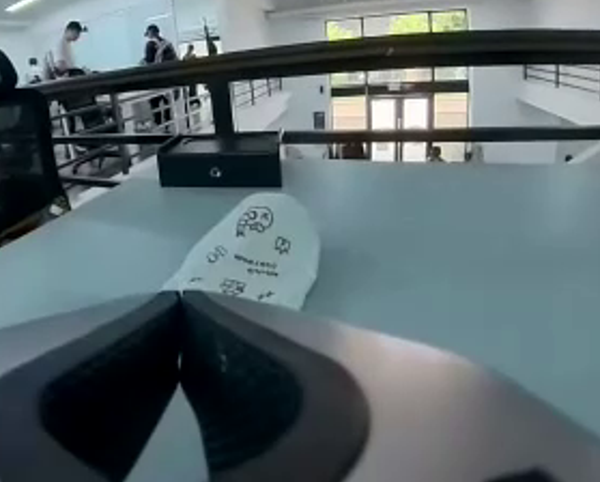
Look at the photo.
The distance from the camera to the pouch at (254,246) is 14.7 in.
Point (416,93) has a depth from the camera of 220.5 in.
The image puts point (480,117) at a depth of 209.9 in.
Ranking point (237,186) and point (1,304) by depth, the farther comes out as point (237,186).
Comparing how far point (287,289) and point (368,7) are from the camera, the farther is point (368,7).
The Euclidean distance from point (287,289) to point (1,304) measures 13.2 in.
